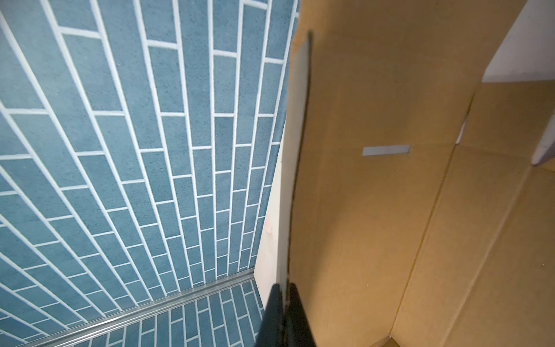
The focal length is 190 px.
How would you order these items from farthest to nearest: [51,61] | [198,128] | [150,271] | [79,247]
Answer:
[150,271] > [79,247] > [198,128] > [51,61]

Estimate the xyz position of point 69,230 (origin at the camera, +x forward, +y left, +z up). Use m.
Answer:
(0.376, 0.411, -0.087)

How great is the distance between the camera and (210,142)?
1.253 feet

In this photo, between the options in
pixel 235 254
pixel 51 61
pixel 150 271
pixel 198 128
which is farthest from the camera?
pixel 235 254

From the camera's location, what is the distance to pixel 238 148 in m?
0.417

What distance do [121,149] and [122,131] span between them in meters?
0.033

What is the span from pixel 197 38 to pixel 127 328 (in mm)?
801

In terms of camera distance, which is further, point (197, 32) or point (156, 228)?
point (156, 228)

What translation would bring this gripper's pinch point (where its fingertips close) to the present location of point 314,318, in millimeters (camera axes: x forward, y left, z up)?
(64, -26, -53)

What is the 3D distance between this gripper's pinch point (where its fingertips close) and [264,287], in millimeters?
613

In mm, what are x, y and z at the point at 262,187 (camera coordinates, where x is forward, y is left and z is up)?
(526, 52, -15)

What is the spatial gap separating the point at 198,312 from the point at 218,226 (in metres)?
0.350

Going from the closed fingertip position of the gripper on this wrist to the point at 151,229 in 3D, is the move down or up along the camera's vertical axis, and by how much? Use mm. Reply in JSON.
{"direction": "down", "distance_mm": 54}

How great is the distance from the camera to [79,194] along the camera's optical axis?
342 millimetres

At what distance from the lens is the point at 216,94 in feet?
1.088

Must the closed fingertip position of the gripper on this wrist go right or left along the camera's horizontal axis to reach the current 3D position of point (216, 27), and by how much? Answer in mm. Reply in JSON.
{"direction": "left", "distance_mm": 93}

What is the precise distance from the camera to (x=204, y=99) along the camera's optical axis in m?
0.328

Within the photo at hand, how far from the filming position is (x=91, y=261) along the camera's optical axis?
0.447 m

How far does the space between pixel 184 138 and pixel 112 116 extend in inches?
3.92

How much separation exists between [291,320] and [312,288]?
84 mm

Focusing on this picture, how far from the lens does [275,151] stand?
1.526 feet

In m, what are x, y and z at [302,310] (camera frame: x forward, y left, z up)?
(0.075, -0.008, -0.046)

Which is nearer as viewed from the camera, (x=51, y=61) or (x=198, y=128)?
(x=51, y=61)

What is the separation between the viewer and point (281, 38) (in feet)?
1.045

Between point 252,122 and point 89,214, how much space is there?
355 mm

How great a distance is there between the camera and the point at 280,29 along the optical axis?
1.014 feet

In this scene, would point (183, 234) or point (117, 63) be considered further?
point (183, 234)
